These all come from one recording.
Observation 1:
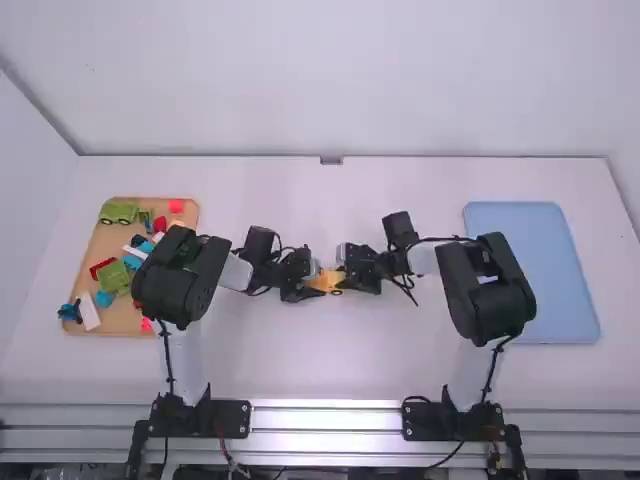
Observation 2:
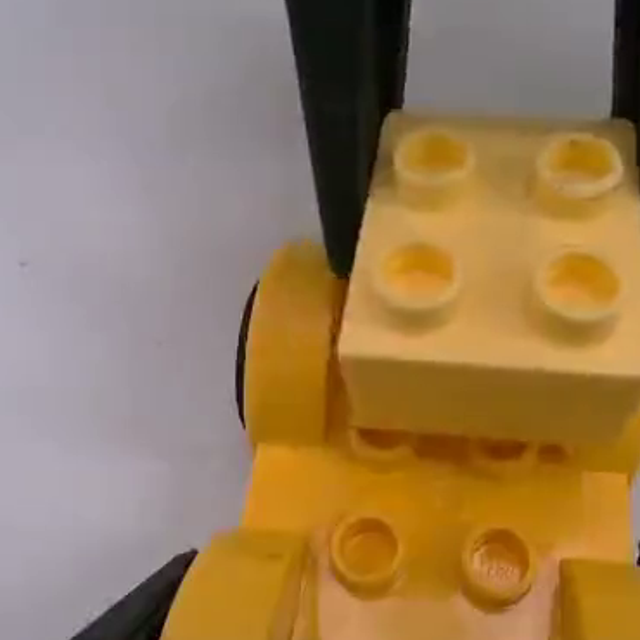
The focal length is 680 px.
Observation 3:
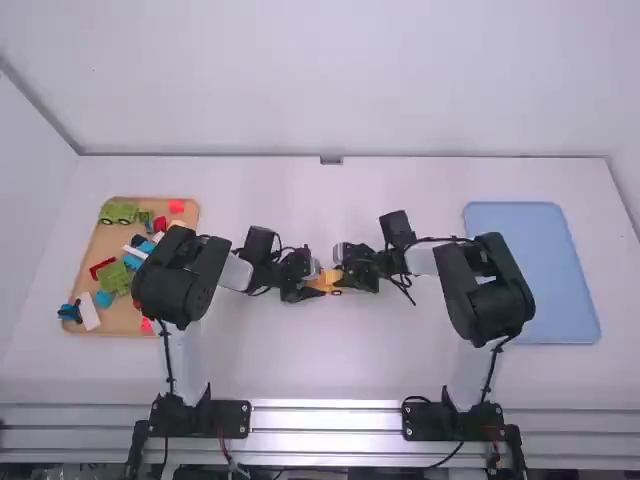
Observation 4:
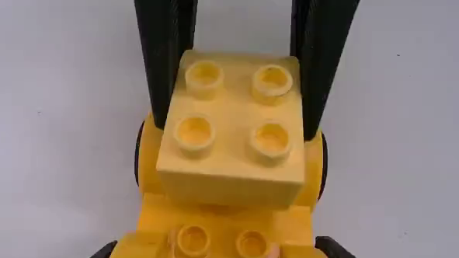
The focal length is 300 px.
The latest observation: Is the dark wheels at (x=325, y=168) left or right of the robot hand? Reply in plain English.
Right, judging by the image.
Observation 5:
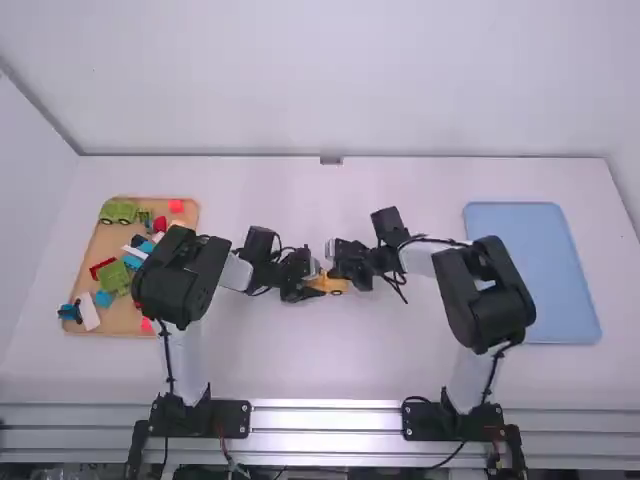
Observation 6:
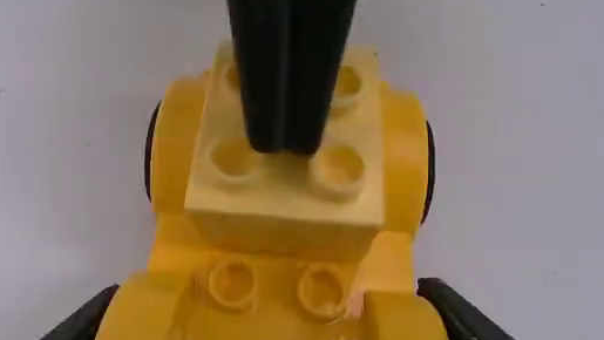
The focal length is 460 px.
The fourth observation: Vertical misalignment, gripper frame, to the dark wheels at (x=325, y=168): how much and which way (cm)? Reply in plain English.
Jog 2.2 centimetres up.
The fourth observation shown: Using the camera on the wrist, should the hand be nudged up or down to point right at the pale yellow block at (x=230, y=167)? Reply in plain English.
Head up to aim at the pale yellow block at (x=230, y=167).
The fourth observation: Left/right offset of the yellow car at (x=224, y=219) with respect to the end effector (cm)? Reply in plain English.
About 0.2 centimetres to the right, I think.
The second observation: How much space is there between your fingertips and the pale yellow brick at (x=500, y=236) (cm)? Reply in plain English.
Roughly 5.0 centimetres.
